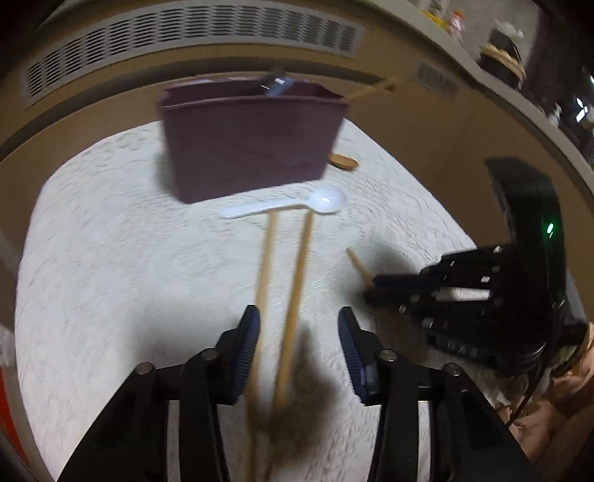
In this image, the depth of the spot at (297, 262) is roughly 20 cm.
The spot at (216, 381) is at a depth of 7 cm.
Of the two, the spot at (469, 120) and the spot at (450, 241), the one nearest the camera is the spot at (450, 241).
